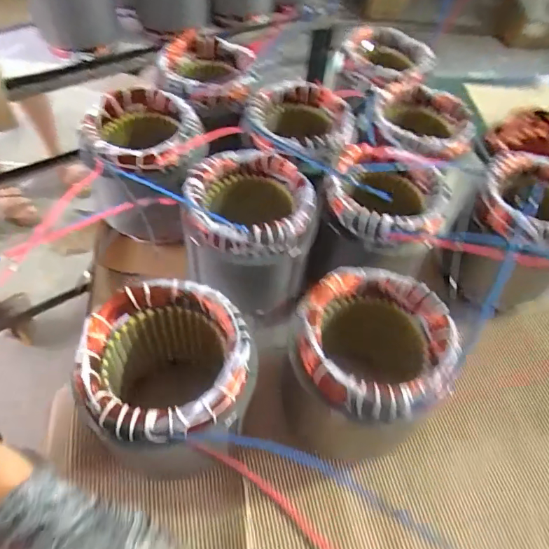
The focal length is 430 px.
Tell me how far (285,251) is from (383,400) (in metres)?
0.190

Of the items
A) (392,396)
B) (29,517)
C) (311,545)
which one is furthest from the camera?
(311,545)

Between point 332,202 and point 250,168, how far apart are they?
11.1 cm

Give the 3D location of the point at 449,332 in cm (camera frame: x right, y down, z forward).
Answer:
(15.7, 5.2, 38.4)

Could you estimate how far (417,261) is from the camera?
478 millimetres

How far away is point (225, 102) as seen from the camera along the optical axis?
60.1cm

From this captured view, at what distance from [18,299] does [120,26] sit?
2.486ft

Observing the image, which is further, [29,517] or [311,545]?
[311,545]

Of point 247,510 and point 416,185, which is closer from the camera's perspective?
point 247,510

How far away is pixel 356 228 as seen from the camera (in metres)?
0.466

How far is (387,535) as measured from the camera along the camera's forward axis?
421mm

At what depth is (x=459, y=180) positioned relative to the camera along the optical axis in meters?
0.520

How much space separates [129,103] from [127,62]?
0.351m

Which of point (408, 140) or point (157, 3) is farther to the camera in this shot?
point (157, 3)

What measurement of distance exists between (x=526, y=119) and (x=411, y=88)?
1.412ft

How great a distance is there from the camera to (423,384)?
0.350 meters

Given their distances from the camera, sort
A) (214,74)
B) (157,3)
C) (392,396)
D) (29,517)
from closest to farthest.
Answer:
(29,517) → (392,396) → (214,74) → (157,3)

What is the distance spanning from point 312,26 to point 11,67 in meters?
0.664

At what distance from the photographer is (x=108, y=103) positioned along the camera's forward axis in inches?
21.45

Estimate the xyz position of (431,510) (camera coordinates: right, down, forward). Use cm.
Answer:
(16.0, 24.0, 43.5)

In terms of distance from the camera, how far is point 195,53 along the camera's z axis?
2.112 ft

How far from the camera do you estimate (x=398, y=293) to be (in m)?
0.413

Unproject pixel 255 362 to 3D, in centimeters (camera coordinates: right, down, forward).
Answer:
(-1.7, 7.7, 37.5)
